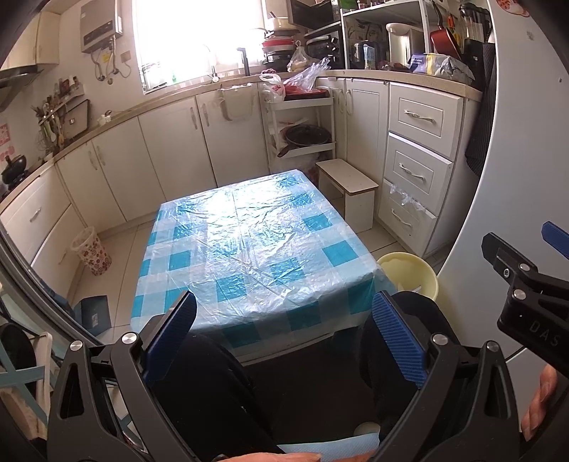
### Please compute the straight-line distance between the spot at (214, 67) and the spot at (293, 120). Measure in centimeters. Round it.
78

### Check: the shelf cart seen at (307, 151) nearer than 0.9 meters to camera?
Nope.

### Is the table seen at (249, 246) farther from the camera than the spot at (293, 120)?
Nope.

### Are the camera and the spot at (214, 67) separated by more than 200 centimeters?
Nope.

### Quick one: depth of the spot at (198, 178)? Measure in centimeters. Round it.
130

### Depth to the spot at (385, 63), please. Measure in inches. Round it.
27

